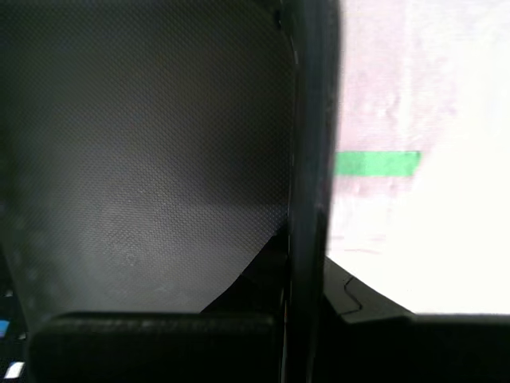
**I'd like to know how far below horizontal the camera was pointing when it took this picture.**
Approx. 76 degrees

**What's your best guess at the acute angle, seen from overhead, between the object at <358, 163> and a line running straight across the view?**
Approx. 1 degree

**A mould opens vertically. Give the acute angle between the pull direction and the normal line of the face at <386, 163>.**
Approx. 0 degrees

